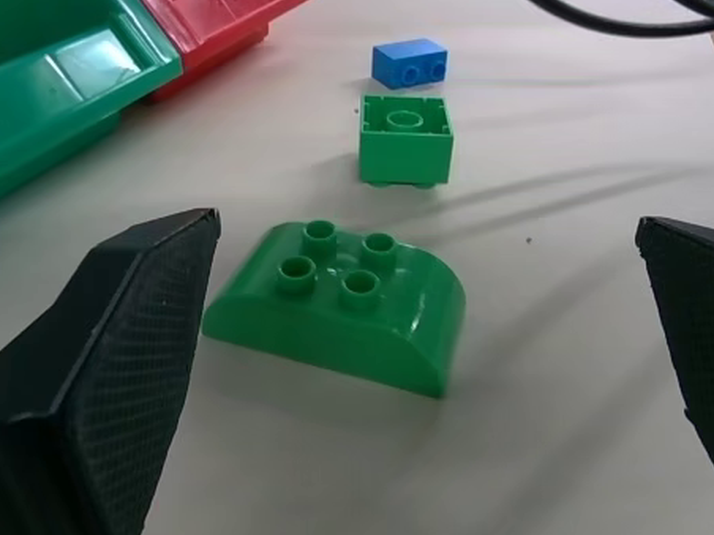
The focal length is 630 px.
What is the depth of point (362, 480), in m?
0.127
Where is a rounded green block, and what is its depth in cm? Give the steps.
Location: (338, 306)
Opposite edges: (238, 269), (458, 329)
Size in pixels = sqrt((458 - 238)^2 + (329 - 269)^2) = 228 px
Actual size ≈ 5.7 cm
Depth = focal length * actual size / size in pixels = 630 * 5.7 / 228 = 15.8 cm
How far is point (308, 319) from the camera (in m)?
0.145
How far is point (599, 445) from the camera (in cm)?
13.5
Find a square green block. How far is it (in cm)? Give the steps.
Location: (405, 138)
Opposite edges: (361, 138), (452, 142)
Size in pixels = sqrt((452 - 361)^2 + (142 - 138)^2) = 91 px
Actual size ≈ 3.1 cm
Depth = focal length * actual size / size in pixels = 630 * 3.1 / 91 = 21.5 cm
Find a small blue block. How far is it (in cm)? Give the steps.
Location: (408, 60)
Opposite edges: (372, 69), (446, 58)
Size in pixels = sqrt((446 - 372)^2 + (69 - 58)^2) = 75 px
Actual size ≈ 3.5 cm
Depth = focal length * actual size / size in pixels = 630 * 3.5 / 75 = 29.4 cm
